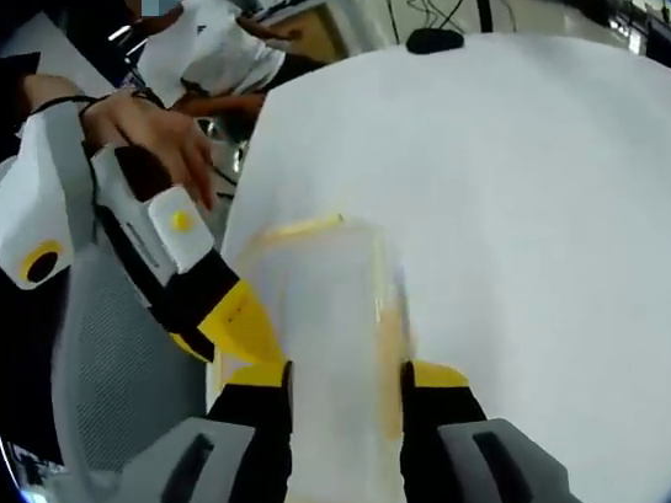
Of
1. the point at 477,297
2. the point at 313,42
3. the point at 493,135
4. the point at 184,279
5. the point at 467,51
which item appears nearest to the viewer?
the point at 184,279

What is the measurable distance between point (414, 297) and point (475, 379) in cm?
7.7

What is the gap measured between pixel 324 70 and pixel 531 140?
380 mm

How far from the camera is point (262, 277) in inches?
10.02

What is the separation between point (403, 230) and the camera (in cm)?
21.1

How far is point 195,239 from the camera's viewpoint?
0.09m

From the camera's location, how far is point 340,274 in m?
0.22

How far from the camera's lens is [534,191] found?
173 mm

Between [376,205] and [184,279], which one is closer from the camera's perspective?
[184,279]

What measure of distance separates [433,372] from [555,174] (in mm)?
216

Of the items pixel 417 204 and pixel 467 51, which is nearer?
pixel 417 204

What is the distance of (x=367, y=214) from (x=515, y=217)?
0.427 ft

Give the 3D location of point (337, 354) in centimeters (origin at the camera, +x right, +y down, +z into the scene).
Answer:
(0.2, 8.0, 19.2)

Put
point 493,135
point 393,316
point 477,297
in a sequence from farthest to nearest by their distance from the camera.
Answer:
1. point 493,135
2. point 393,316
3. point 477,297

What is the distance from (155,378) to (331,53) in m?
1.93

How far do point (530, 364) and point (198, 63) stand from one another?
1.07m

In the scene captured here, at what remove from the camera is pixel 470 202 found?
0.639ft

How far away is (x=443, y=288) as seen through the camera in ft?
0.59

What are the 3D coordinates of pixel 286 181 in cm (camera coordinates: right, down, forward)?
(-5.9, -8.3, 29.9)

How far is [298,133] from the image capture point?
0.33m

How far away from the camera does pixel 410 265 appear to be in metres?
0.20

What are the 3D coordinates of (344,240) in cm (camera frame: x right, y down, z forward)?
(0.8, -1.0, 23.2)
